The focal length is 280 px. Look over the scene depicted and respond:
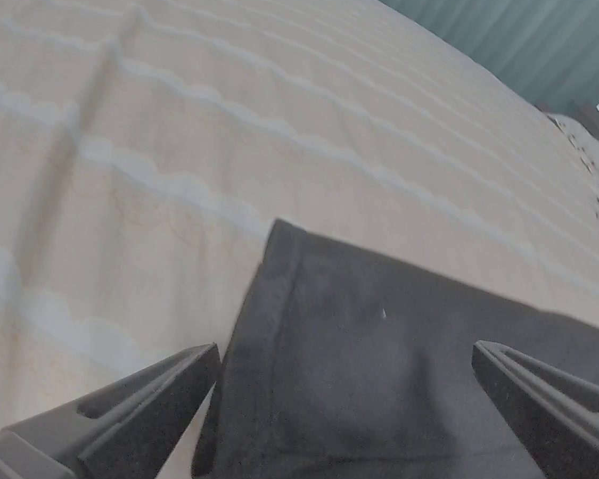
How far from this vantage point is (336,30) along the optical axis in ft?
1.134

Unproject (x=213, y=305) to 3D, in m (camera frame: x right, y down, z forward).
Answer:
(-0.034, 0.027, 0.109)

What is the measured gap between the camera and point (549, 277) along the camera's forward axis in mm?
201

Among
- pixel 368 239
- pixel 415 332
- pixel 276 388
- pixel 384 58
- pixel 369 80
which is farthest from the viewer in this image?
pixel 384 58

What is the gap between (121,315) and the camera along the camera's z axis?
0.095 meters

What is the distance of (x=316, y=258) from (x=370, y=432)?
7.7 centimetres

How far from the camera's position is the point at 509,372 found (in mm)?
63

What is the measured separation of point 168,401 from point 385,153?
0.668 ft

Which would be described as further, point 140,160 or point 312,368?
point 140,160

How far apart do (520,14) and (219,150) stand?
1.721m

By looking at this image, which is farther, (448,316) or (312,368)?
(448,316)

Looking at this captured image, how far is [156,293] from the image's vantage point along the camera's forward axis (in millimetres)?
104

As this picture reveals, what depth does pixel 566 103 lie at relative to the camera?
110.3cm

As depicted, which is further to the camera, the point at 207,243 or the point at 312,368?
the point at 207,243

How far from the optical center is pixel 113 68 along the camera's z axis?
0.149 m

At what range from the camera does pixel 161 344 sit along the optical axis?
9.6cm

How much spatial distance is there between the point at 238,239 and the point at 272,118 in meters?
0.098

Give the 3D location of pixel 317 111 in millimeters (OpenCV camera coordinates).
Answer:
(12, -100, 202)

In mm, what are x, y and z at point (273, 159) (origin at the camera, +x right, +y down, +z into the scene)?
(-16, -47, 160)

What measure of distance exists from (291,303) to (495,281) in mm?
156

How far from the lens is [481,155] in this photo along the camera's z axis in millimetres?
282

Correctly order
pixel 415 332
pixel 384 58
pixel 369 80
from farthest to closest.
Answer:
pixel 384 58 > pixel 369 80 > pixel 415 332

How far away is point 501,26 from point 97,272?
5.810ft
